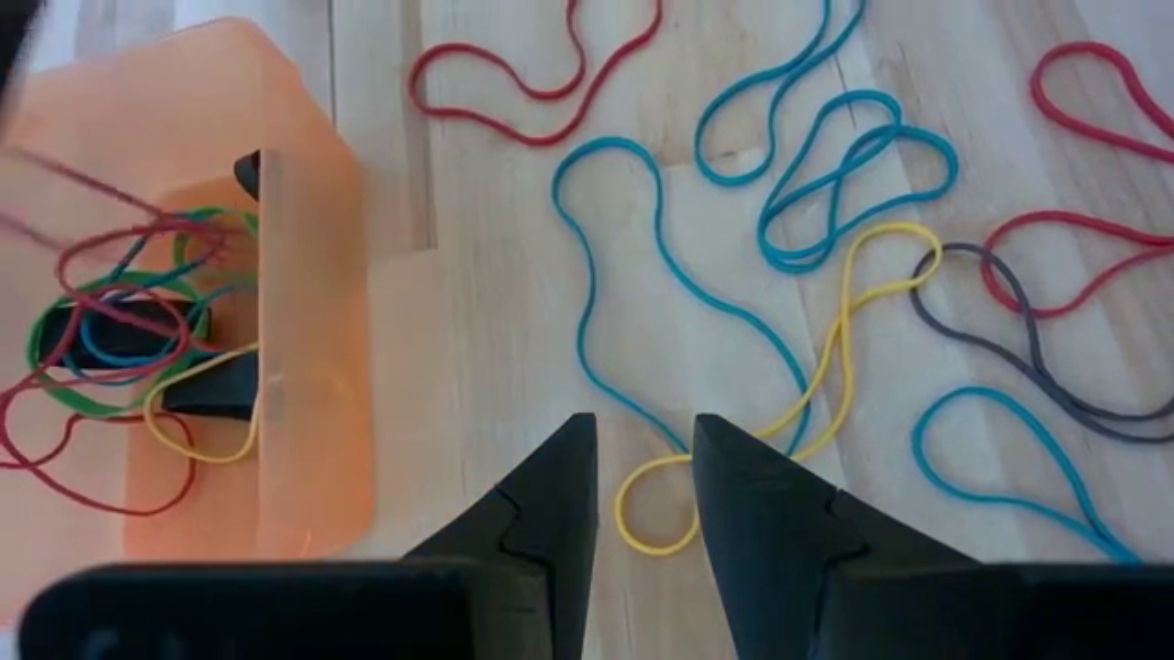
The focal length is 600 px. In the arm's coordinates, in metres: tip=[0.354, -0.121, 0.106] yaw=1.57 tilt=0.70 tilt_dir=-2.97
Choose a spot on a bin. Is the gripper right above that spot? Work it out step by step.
Bin: pixel (292, 367)
Spot straight below the gripper: (665, 486)
Error right in the image ≈ -0.108 m
Error up in the image ≈ 0.031 m
Image right, in the arm's axes = (cos(yaw), sin(yaw)) = (cos(1.57), sin(1.57)) = (0.001, 1.000)
Image up, in the arm's axes = (-sin(yaw), cos(yaw)) = (-1.000, 0.001)
Move = error right × image right + error up × image up = -0.108 × (0.001, 1.000) + 0.031 × (-1.000, 0.001) = (-0.031, -0.108) m
New position = tip + move = (0.354, -0.121) + (-0.031, -0.108) = (0.323, -0.229) m
Distance to move = √((-0.031)² + (-0.108)²) = 0.112 m
Lined up (within 0.02 m)? 0.112 ≥ 0.02, so no
